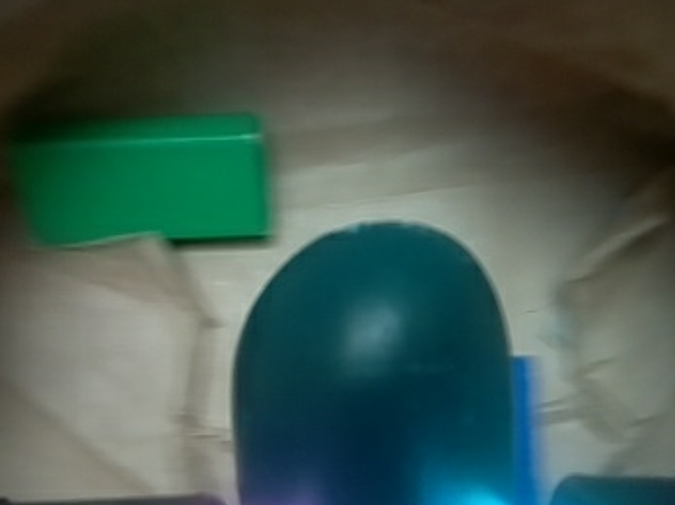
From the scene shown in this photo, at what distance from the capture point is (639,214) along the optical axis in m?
0.178

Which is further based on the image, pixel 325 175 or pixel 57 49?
pixel 325 175

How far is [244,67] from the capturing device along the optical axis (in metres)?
0.173

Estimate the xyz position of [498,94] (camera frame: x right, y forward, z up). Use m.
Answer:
(0.045, 0.183, 0.045)

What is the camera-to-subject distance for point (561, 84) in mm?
180

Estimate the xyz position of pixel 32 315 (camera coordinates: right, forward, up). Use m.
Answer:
(-0.084, 0.176, -0.017)

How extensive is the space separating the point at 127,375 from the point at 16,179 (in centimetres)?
5.9

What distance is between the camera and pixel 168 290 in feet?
0.581

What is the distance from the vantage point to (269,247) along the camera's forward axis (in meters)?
0.182

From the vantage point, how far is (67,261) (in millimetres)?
178

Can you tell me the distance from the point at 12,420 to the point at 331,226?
0.332 ft

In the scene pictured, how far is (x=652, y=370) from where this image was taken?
17.0 centimetres

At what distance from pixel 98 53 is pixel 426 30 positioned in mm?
83

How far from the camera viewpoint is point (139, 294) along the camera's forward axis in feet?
0.581

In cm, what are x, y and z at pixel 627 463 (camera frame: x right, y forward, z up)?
(7.9, 16.6, -5.7)

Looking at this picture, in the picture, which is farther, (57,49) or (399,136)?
(399,136)

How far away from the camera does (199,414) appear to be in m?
0.171

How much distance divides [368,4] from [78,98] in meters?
0.076

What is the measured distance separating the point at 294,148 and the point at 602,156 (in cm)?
8.7
